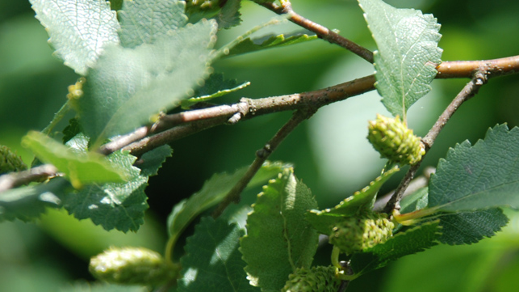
how far away is the serrated green leaf seen at <514, 169> from the camera in this shot
Use cm. Answer in JSON.
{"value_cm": 16.2}
What is the maximum extent of the immature seed cone seen at <131, 266> in cm? Answer in JSON.
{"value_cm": 1.8}
Planning a pinch grasp on the immature seed cone seen at <131, 266>: how wide is it in cm? Answer in JSON.
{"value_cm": 0.7}
